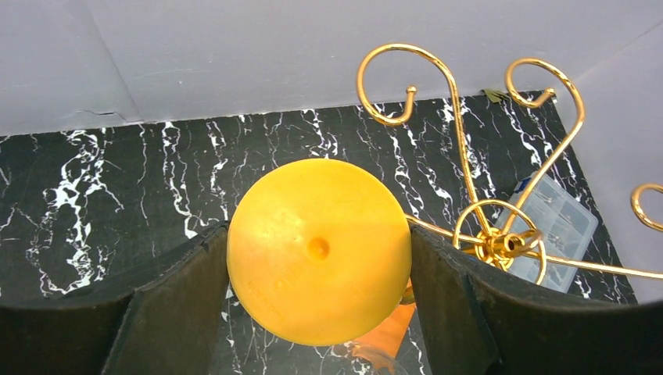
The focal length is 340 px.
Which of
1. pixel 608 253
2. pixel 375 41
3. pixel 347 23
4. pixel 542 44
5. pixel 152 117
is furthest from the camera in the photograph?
pixel 608 253

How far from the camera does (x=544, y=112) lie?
0.671 m

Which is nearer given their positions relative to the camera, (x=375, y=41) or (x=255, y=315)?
(x=255, y=315)

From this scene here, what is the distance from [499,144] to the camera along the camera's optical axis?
0.620m

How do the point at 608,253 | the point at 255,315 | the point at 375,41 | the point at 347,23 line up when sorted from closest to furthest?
the point at 255,315
the point at 347,23
the point at 375,41
the point at 608,253

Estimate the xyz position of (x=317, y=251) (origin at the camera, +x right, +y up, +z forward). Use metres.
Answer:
(-0.003, -0.024, 0.136)

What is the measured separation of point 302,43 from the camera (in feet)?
1.334

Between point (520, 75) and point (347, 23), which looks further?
point (520, 75)

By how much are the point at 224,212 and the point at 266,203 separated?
0.356 m

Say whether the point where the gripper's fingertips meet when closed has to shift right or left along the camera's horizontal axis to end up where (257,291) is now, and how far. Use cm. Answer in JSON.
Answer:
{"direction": "left", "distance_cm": 2.4}

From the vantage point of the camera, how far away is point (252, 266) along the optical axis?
5.20 inches

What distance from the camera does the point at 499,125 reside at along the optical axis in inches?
24.94

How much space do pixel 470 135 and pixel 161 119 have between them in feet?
1.688

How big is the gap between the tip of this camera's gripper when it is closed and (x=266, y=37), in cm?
31.2

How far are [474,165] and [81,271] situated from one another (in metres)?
0.607

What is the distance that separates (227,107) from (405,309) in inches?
15.12

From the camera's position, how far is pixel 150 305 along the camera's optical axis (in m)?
0.078

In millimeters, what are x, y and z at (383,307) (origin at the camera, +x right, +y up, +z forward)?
(23, -46, 132)

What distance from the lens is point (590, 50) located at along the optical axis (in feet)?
1.922

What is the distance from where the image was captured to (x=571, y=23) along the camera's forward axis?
1.640ft

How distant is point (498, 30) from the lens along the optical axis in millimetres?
478

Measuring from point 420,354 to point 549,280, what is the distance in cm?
23.3

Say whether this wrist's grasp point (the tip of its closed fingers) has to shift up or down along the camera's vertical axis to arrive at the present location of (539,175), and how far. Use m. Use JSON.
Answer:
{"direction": "up", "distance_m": 0.027}

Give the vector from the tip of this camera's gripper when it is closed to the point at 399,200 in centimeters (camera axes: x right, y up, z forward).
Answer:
(12.0, 0.2, 39.0)

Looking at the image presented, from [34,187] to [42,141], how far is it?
2.55 inches

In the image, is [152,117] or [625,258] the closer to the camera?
[152,117]

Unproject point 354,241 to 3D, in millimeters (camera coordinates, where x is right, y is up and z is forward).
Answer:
(12, -20, 134)
